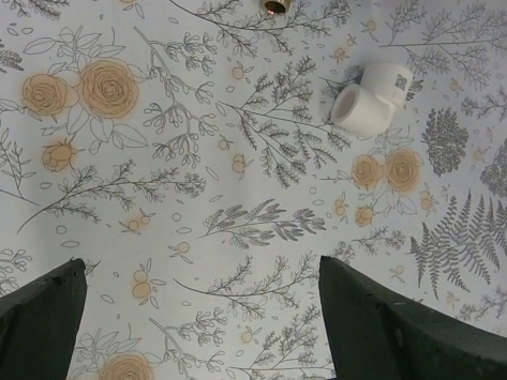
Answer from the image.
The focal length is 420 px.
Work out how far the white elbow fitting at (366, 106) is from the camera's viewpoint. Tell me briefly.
From the lens, the white elbow fitting at (366, 106) is about 31.6 centimetres away.

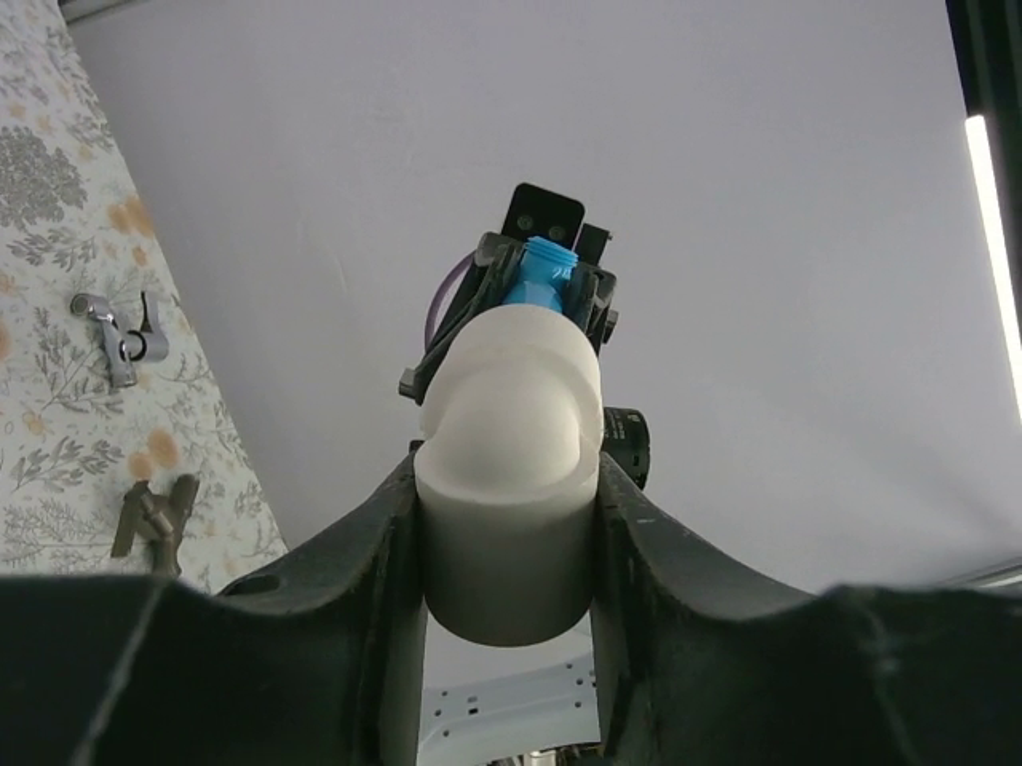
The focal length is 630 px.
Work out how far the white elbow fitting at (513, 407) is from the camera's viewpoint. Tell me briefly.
From the lens, the white elbow fitting at (513, 407) is about 10.8 centimetres away.

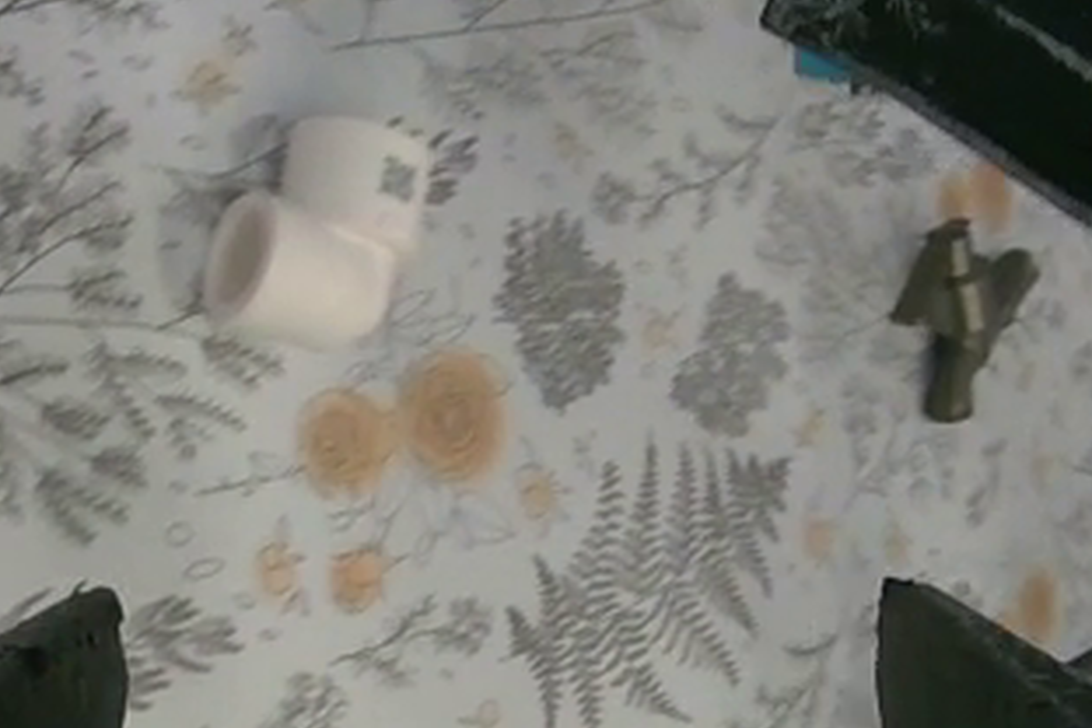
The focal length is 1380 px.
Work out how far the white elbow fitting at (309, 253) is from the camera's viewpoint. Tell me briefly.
From the lens, the white elbow fitting at (309, 253) is about 33.1 centimetres away.

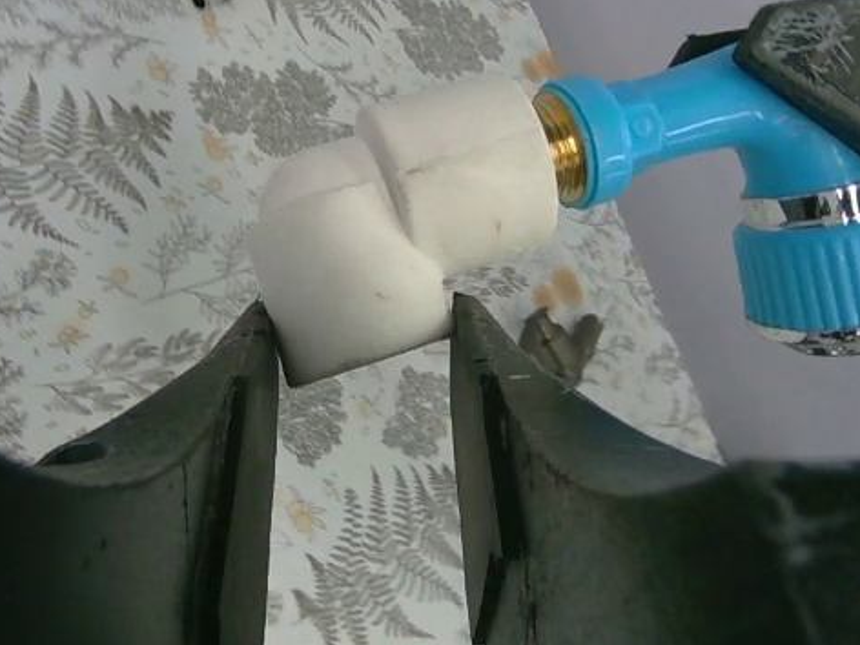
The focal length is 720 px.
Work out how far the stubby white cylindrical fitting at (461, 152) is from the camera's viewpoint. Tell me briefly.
From the lens, the stubby white cylindrical fitting at (461, 152) is about 12.6 centimetres away.

